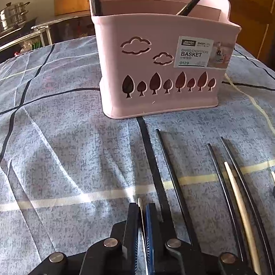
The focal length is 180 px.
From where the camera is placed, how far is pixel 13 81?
27.8 cm

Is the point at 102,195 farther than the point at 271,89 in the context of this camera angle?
No

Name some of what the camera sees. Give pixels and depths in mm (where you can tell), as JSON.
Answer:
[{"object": "thin metal chopstick", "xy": [149, 266]}, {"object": "desk", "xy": [46, 149], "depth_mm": 156}, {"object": "pale wooden chopstick", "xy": [239, 206], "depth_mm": 118}]

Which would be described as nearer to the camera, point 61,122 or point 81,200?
point 81,200

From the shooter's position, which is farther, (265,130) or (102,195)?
(265,130)

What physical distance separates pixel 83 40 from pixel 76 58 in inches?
5.28

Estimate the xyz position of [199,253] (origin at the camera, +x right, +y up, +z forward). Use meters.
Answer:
(0.028, -0.051, 0.062)

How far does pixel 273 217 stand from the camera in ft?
0.35

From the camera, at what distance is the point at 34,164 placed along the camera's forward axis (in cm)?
14.5

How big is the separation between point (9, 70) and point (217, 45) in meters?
0.45

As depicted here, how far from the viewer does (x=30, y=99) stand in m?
0.22

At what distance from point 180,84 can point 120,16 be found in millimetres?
98

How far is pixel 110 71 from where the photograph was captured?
15.4 cm

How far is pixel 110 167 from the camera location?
14.4 cm

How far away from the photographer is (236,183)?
131 millimetres

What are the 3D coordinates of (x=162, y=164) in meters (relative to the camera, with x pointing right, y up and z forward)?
(0.022, -0.023, 0.147)

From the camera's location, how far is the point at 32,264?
0.09 meters

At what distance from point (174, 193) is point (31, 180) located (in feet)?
0.41
